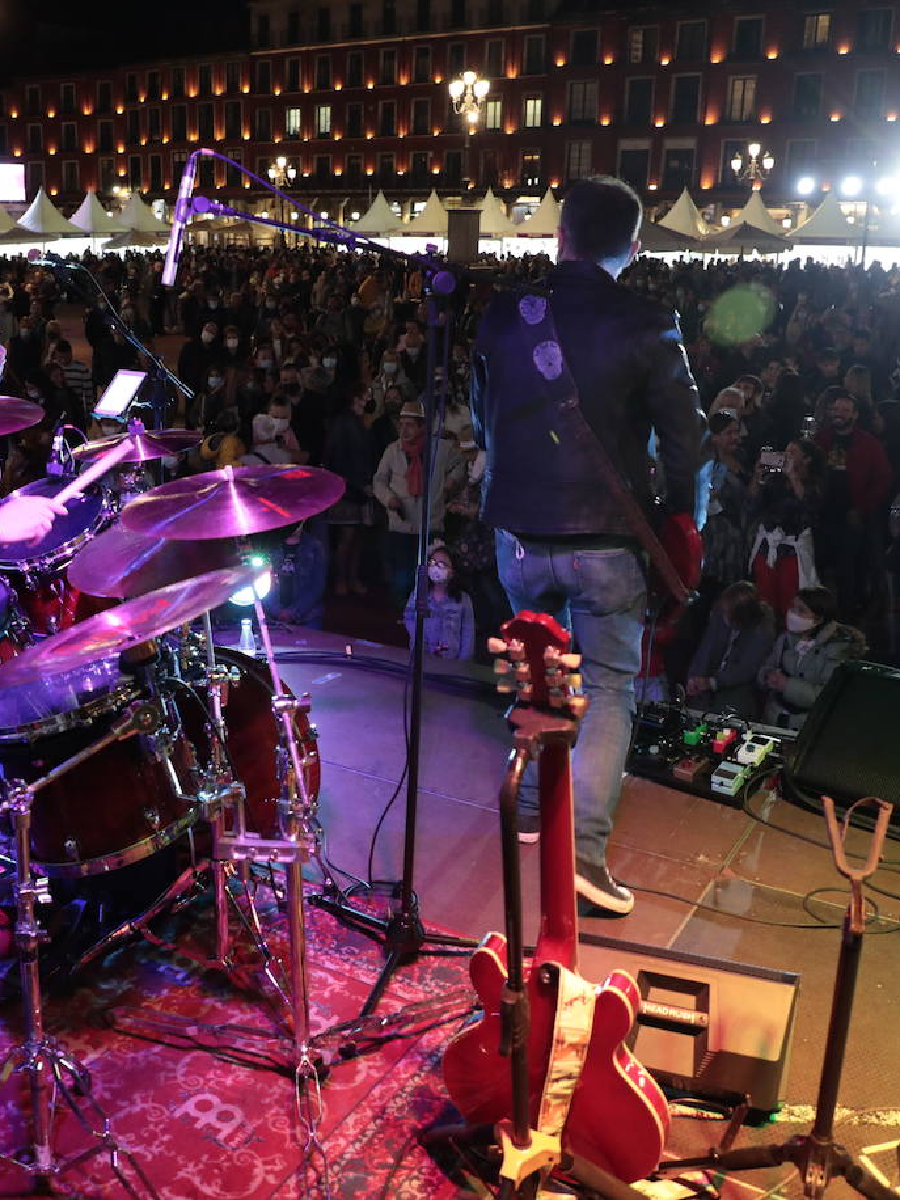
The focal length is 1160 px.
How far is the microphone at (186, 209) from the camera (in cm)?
270.3
